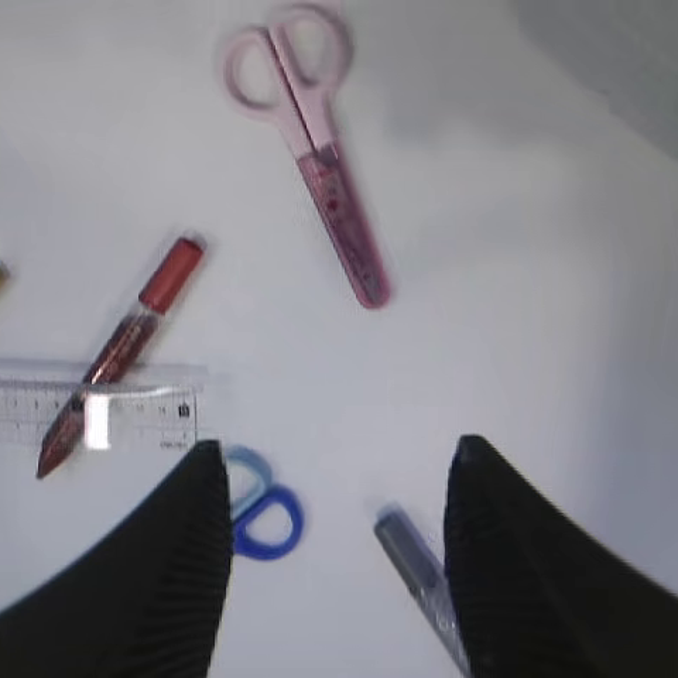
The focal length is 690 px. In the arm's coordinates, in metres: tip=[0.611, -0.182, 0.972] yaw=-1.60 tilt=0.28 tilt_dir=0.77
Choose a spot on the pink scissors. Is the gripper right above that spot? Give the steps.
Pink scissors: pixel (317, 141)
Going straight down, the gripper lands at: (410, 280)
Gap right in the picture: about -0.041 m
Gap up in the picture: about 0.056 m
Picture right, in the arm's axes = (cos(yaw), sin(yaw)) = (cos(-1.60), sin(-1.60)) = (-0.029, -1.000)
Picture up, in the arm's axes = (-sin(yaw), cos(yaw)) = (1.000, -0.029)
Move = gap right * picture right + gap up * picture up = -0.041 * (-0.029, -1.000) + 0.056 * (1.000, -0.029) = (0.057, 0.039) m
Target = tip + move = (0.611, -0.182) + (0.057, 0.039) = (0.668, -0.143) m
Distance to move = sqrt(0.057^2 + 0.039^2) = 0.069 m
Lined up (within 0.02 m)? 0.069 >= 0.02, so no
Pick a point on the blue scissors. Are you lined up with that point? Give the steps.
Blue scissors: pixel (256, 516)
Going straight down, the gripper lands at: (410, 280)
Gap right in the picture: about -0.067 m
Gap up in the picture: about -0.109 m
Picture right, in the arm's axes = (cos(yaw), sin(yaw)) = (cos(-1.60), sin(-1.60)) = (-0.029, -1.000)
Picture up, in the arm's axes = (-sin(yaw), cos(yaw)) = (1.000, -0.029)
Move = gap right * picture right + gap up * picture up = -0.067 * (-0.029, -1.000) + (-0.109) * (1.000, -0.029) = (-0.107, 0.070) m
Target = tip + move = (0.611, -0.182) + (-0.107, 0.070) = (0.504, -0.112) m
Distance to move = sqrt((-0.107)^2 + 0.070^2) = 0.128 m
Lined up (within 0.02 m)? 0.128 >= 0.02, so no
